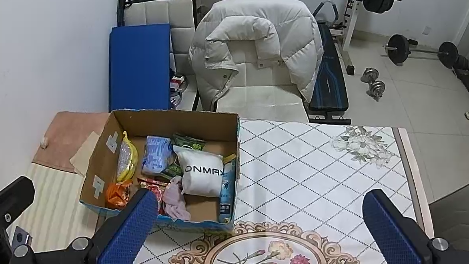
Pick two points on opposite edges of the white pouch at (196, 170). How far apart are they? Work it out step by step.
Real size ≈ 10.0 cm
Edge pixels: (194, 195), (199, 150)
Size in pixels = √((199 - 194)² + (195 - 150)²) = 45 px
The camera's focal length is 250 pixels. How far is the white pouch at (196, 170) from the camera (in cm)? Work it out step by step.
Distance from the camera = focal length · real size / size in pixels = 250 · 10.0 / 45 = 55.6 cm
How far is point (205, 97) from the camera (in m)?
1.18
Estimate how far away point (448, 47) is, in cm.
215.5
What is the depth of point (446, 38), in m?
2.19
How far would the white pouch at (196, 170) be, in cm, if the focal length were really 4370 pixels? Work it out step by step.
Distance from the camera = focal length · real size / size in pixels = 4370 · 10.0 / 45 = 971.1 cm
